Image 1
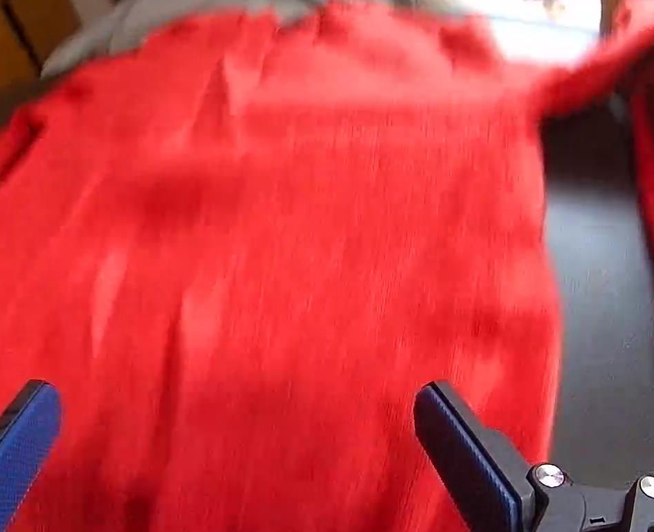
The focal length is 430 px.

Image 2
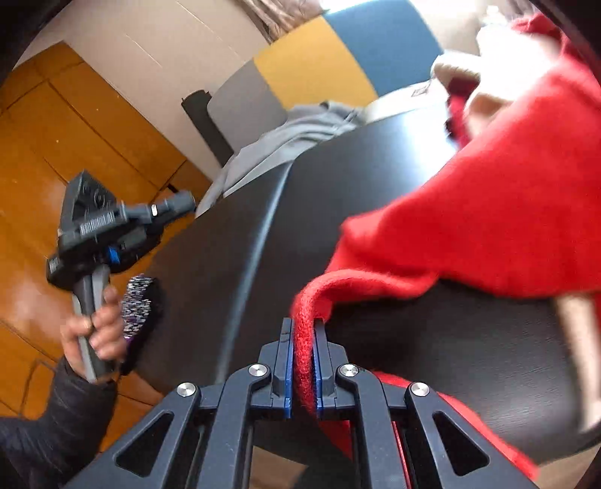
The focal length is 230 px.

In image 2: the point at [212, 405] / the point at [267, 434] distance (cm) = 16.8
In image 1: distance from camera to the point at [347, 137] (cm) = 23.1
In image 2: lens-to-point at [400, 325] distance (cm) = 16.5
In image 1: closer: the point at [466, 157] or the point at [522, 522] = point at [522, 522]
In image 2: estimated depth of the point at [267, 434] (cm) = 17.7
